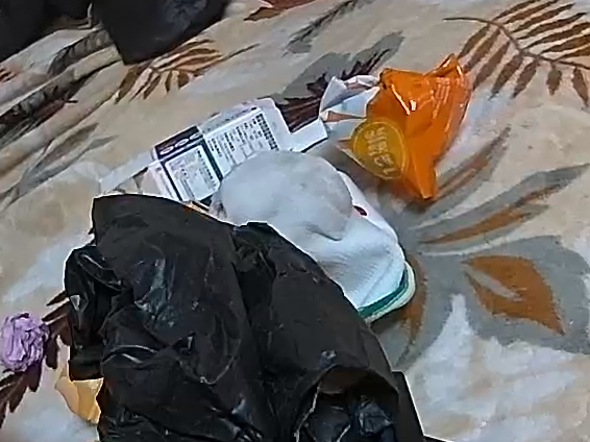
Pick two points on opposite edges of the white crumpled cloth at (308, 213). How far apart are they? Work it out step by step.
Real span ≈ 8.5 cm
Edge pixels: (239, 164), (413, 287)
Span in pixels = √((413 - 239)² + (287 - 164)²) = 213 px
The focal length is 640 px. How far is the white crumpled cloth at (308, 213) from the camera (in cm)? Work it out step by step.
Depth = focal length × real span / span in pixels = 640 × 8.5 / 213 = 25.5 cm
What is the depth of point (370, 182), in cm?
33.4
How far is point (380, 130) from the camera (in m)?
0.293
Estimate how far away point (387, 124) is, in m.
0.291
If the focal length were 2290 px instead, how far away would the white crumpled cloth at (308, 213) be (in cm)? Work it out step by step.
Depth = focal length × real span / span in pixels = 2290 × 8.5 / 213 = 91.4 cm
